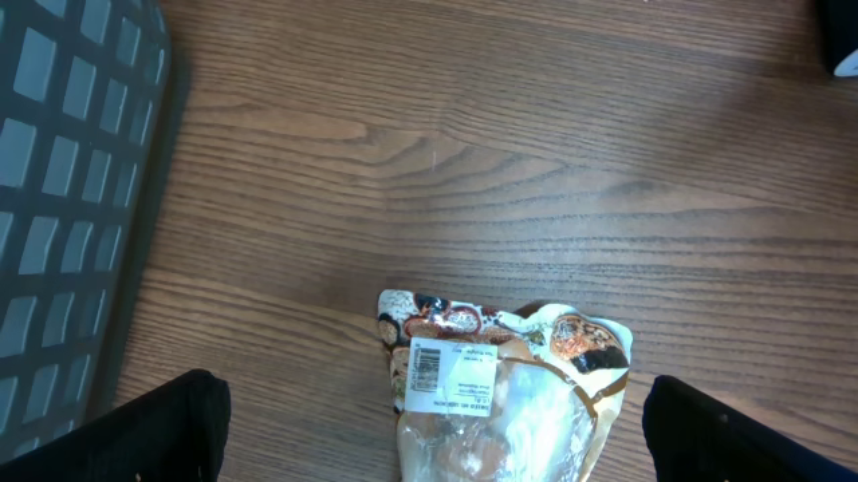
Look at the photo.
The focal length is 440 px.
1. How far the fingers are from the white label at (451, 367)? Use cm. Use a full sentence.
The white label at (451, 367) sits 15.2 centimeters from the gripper's fingertips.
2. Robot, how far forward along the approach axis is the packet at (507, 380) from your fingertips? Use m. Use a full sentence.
The packet at (507, 380) lies ahead of the gripper tips, along the gripper axis, by 0.116 meters.
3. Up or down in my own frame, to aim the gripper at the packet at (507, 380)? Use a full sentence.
To aim directly at the packet at (507, 380), the end effector must shift, in its own frame, down.
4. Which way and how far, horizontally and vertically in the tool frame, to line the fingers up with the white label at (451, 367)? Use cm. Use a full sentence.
To line the gripper up with the white label at (451, 367) in its own frame, it should move 1.1 centimeters to the right and 9.7 centimeters down.
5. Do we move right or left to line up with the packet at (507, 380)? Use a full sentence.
To line up with the packet at (507, 380), the gripper must shift right.
